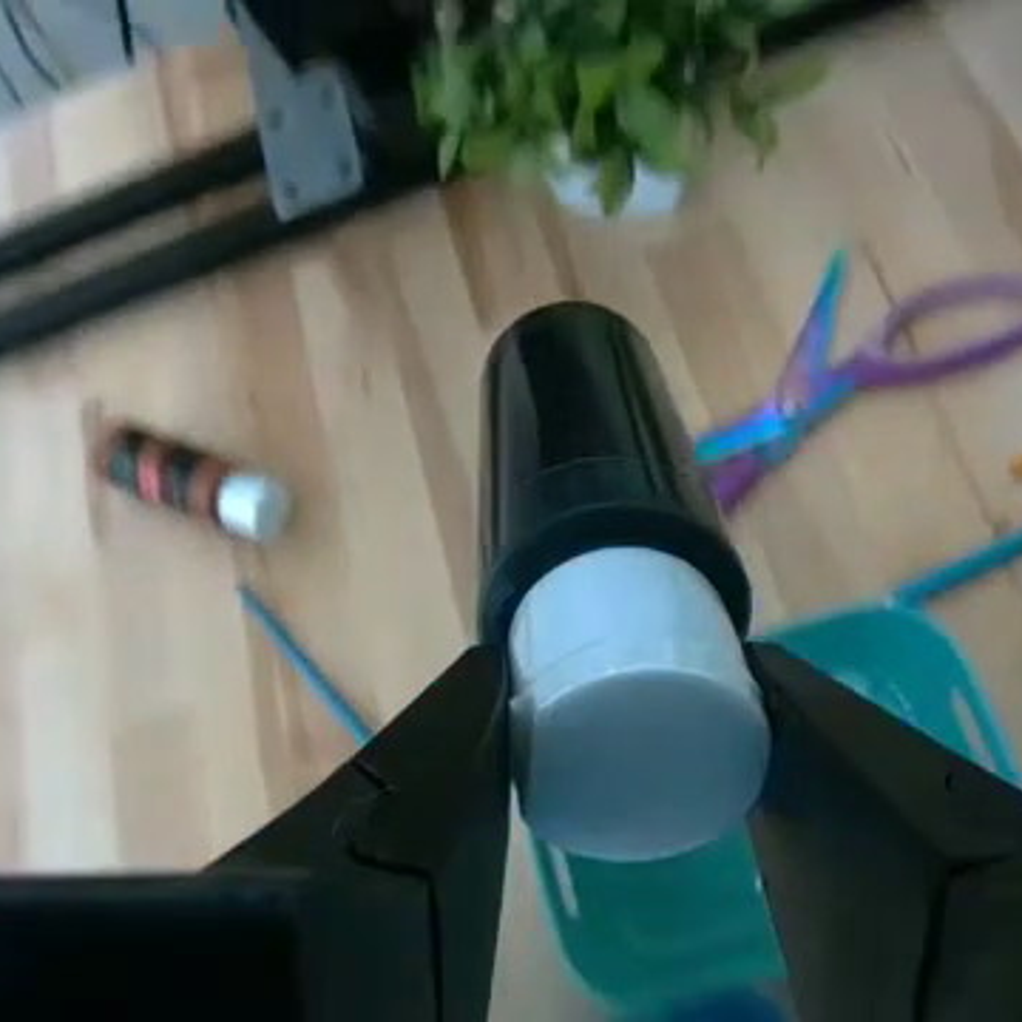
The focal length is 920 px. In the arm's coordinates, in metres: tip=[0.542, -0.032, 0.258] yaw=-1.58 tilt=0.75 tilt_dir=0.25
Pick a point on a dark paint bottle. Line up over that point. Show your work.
Dark paint bottle: at (594, 555)
Where the gripper would land: (629, 679)
Offset right in the image ≈ -0.001 m
Offset up in the image ≈ 0.012 m
Image right, in the arm's axes = (cos(yaw), sin(yaw)) = (cos(-1.58), sin(-1.58)) = (-0.009, -1.000)
Image up, in the arm's axes = (-sin(yaw), cos(yaw)) = (1.000, -0.009)
Move = offset right · image right + offset up · image up = -0.001 · (-0.009, -1.000) + 0.012 · (1.000, -0.009) = (0.012, 0.001) m
New position = tip + move = (0.542, -0.032) + (0.012, 0.001) = (0.554, -0.031) m
Distance to move = √(0.012² + 0.001²) = 0.012 m
Lined up already (within 0.02 m)? 0.012 < 0.02, so yes
